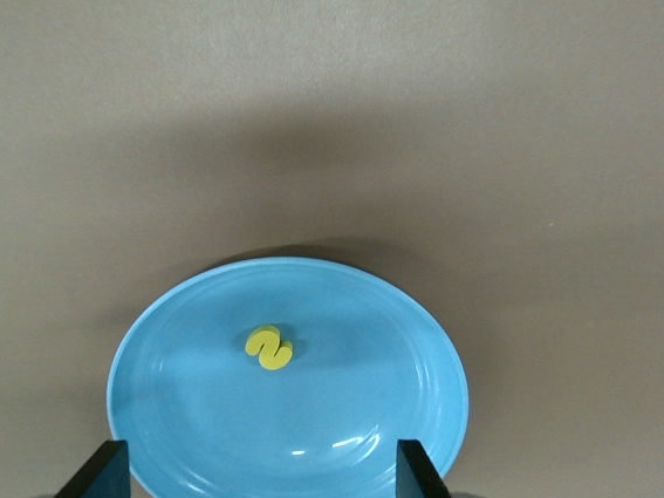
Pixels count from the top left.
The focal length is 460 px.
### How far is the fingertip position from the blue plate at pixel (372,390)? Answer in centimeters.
~11.1 centimetres.

